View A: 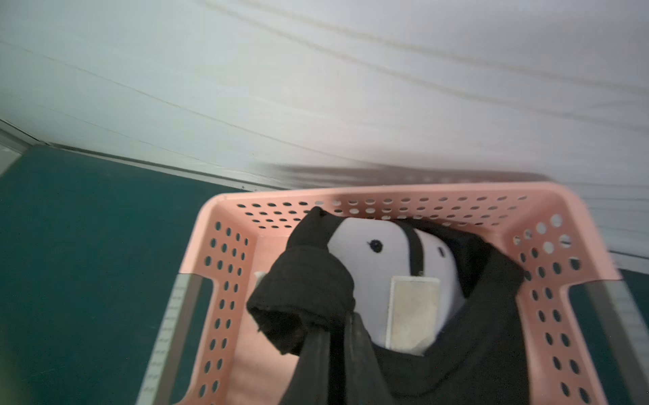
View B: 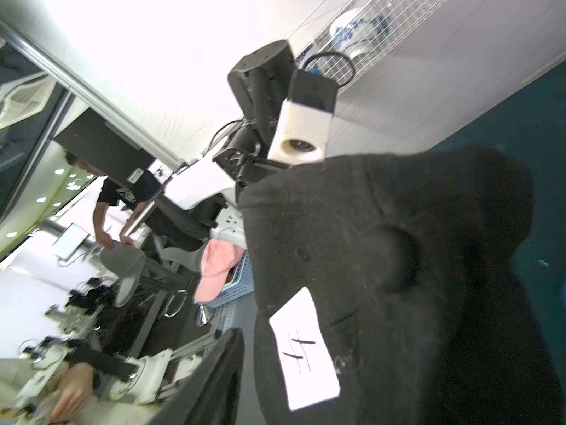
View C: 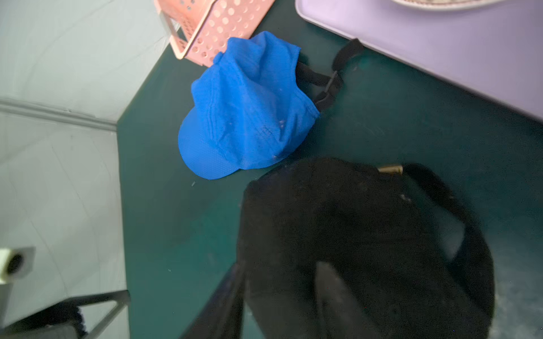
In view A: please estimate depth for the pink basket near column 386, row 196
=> ~19.1 cm
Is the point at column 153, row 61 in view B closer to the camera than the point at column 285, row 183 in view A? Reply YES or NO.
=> NO
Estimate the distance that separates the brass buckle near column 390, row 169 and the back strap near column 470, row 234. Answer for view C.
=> ~7.8 cm
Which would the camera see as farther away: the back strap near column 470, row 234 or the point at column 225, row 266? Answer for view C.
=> the point at column 225, row 266
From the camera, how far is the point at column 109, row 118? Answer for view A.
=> ~29.1 cm
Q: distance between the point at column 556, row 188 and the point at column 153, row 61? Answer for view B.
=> ~88.1 cm
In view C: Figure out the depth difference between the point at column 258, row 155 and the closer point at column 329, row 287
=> ~17.3 cm
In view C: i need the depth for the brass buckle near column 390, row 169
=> ~19.6 cm
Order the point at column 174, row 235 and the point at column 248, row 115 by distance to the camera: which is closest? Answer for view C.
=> the point at column 248, row 115
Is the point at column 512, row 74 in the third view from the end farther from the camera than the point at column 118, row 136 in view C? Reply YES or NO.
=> NO
